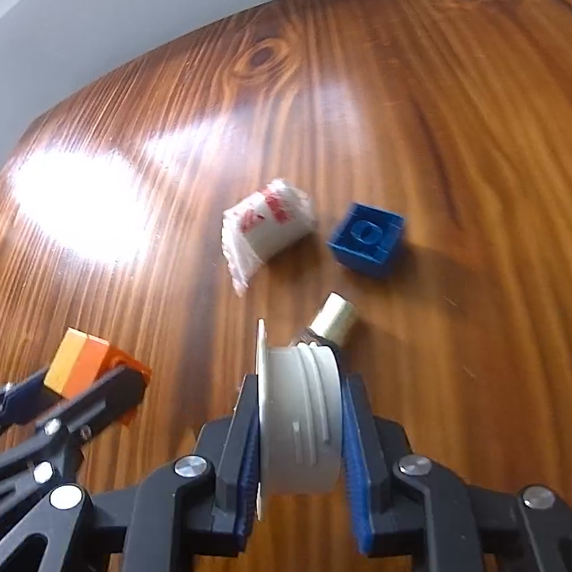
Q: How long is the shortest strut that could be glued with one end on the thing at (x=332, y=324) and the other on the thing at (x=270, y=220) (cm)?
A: 4.4 cm
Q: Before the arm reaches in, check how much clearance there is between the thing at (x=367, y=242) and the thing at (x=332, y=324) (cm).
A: 2.0 cm
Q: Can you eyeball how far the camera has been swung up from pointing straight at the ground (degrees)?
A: 37°
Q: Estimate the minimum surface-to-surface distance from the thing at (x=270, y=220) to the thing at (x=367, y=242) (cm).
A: 2.0 cm
